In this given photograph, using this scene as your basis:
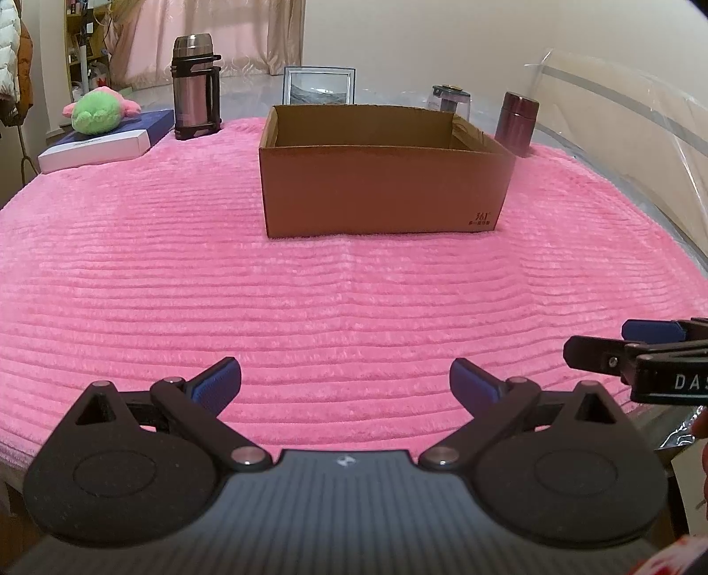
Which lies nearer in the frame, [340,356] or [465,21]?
[340,356]

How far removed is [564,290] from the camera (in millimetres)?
385

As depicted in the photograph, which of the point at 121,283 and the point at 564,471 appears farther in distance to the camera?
the point at 121,283

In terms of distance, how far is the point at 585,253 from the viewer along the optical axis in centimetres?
46.9

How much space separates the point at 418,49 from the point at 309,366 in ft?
5.11

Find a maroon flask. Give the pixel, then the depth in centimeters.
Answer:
(517,123), 77.8 centimeters

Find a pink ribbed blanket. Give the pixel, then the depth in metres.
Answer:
(310, 301), 0.340 metres

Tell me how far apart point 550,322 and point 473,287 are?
106mm

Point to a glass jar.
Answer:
[449,98]

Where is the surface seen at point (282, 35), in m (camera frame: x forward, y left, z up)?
(1.628, 0.398, 1.541)

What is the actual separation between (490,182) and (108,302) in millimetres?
506

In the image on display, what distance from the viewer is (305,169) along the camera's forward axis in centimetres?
36.3

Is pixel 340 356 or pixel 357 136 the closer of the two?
pixel 340 356

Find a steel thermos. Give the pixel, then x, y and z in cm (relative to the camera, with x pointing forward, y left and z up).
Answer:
(195, 86), at (66.0, 37.5, 48.4)

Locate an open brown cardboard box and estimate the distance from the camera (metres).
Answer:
(381, 190), 0.395 metres

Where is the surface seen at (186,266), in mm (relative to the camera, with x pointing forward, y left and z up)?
(369, 192, 17)

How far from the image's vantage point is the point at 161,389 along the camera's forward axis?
0.08 metres

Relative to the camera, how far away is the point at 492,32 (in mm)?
1178

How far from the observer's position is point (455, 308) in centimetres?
34.8

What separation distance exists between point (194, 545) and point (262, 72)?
91.41 inches

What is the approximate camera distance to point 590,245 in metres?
0.49

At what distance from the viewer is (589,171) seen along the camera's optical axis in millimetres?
848

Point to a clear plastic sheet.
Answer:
(620, 111)
